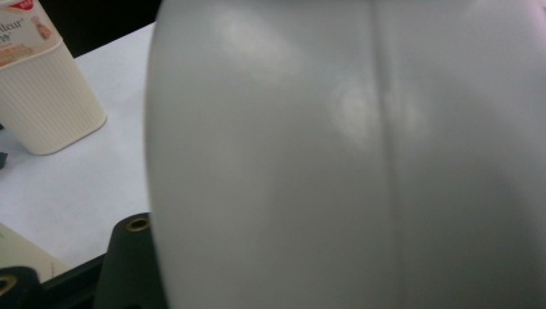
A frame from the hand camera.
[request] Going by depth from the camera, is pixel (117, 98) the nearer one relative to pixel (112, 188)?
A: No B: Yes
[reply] A
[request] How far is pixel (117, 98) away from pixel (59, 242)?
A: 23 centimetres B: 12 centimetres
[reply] A
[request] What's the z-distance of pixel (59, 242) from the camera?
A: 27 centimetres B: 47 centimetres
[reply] A
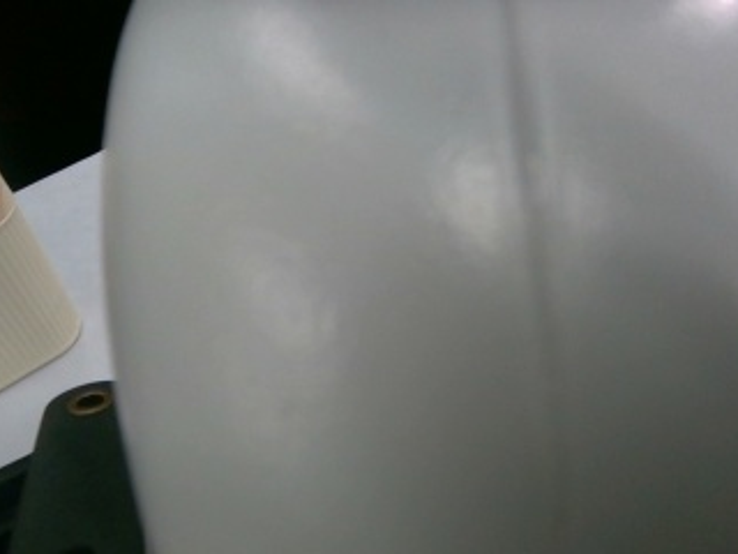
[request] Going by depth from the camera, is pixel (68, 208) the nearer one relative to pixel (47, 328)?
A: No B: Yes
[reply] A
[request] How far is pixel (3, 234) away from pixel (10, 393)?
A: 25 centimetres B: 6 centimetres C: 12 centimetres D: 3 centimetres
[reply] C
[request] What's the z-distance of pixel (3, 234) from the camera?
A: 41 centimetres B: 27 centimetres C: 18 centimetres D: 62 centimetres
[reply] B
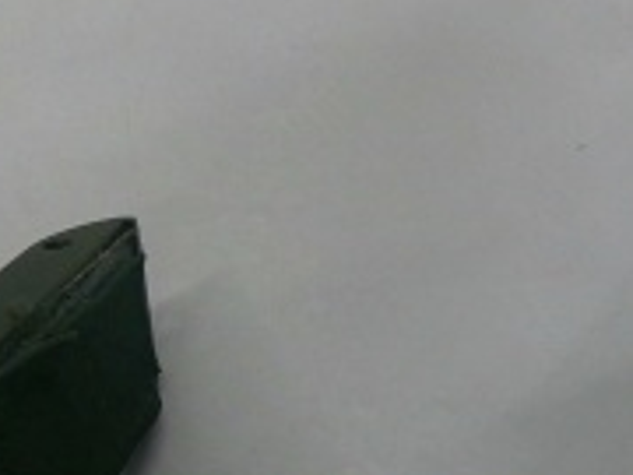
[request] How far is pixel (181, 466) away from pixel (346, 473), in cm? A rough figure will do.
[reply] 2 centimetres
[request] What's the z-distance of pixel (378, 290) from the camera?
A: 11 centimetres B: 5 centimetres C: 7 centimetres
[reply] A
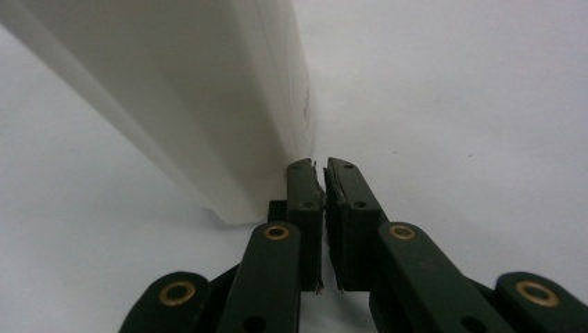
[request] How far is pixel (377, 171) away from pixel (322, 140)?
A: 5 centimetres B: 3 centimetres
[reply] B
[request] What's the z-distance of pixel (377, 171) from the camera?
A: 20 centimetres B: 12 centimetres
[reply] B
